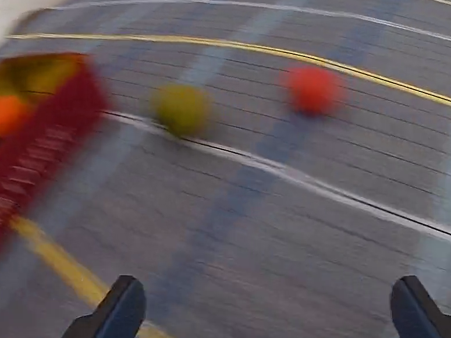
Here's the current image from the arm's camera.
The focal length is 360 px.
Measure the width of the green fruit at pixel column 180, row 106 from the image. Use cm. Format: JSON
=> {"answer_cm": 3.4}
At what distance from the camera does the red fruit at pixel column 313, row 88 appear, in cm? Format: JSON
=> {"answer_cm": 21.1}
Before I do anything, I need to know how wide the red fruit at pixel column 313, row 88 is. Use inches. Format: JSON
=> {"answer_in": 1.3}
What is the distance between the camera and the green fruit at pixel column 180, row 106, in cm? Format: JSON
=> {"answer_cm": 20.7}
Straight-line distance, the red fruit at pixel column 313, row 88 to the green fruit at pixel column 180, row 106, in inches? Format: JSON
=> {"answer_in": 3.2}
